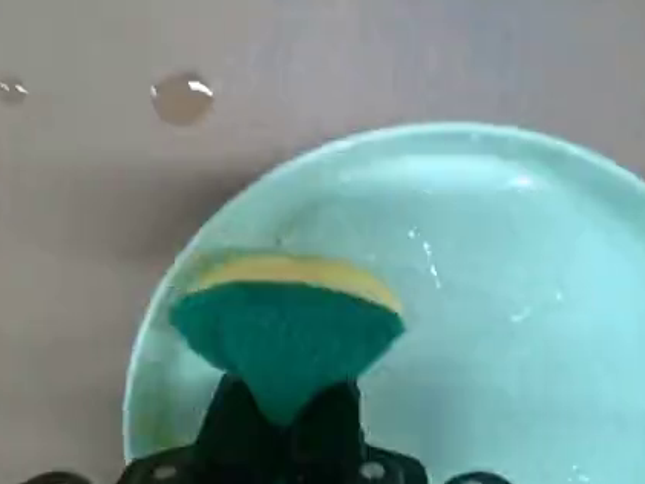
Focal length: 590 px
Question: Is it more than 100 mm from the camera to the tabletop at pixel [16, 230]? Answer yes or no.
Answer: Yes

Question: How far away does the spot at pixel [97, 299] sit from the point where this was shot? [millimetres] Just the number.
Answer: 190

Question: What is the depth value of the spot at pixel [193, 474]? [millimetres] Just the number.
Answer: 107

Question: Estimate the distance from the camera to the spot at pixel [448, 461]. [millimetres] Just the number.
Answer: 187

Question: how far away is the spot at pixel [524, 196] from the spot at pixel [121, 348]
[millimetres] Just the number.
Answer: 133

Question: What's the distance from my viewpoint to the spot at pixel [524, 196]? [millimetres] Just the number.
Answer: 169

